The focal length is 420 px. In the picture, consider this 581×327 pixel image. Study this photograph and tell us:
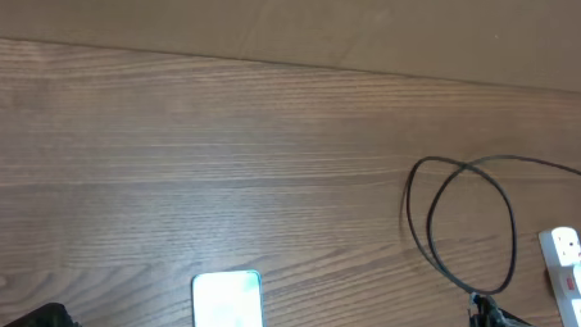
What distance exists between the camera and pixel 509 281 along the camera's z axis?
2.038 feet

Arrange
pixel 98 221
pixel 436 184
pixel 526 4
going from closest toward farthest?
pixel 98 221 < pixel 526 4 < pixel 436 184

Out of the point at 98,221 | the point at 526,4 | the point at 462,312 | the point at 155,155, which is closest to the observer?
the point at 98,221

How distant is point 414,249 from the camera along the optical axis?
573mm

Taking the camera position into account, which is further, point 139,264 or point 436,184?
point 436,184

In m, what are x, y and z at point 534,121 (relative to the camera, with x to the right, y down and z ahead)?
(0.434, -0.075, 0.757)

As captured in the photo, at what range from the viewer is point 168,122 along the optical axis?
1.616 ft

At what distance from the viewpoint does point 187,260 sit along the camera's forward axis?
0.452m

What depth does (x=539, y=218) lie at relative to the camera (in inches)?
27.02

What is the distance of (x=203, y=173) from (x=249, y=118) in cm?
9.7

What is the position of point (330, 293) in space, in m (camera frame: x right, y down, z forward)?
(0.048, 0.158, 0.506)

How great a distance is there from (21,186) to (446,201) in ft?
1.794

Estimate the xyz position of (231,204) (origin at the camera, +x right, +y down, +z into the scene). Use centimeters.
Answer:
(-7.0, 4.9, 49.1)

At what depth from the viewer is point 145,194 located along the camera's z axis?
45.6 cm

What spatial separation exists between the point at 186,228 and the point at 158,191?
52mm

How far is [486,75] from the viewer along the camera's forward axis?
704mm

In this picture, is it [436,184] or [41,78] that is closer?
[41,78]

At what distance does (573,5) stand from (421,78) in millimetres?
212

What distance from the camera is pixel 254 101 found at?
546mm

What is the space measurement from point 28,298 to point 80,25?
0.287 meters

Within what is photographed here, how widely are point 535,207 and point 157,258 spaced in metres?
0.599

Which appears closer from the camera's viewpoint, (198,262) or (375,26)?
(198,262)

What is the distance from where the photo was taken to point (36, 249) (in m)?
0.399
